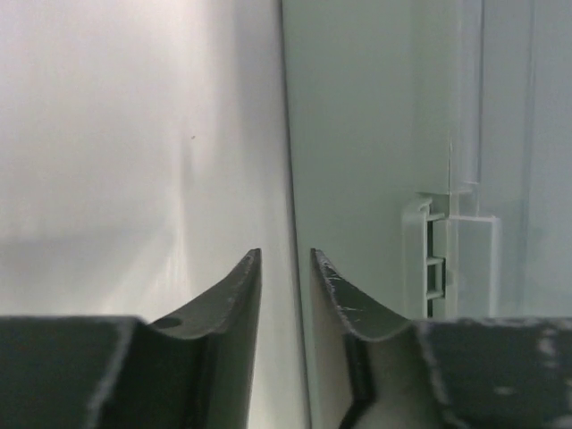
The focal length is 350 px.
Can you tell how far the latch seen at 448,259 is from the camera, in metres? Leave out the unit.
0.198
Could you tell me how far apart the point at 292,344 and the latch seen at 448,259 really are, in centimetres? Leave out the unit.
12.3
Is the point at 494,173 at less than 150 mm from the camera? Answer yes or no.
No.
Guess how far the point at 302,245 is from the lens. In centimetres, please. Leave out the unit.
25.3
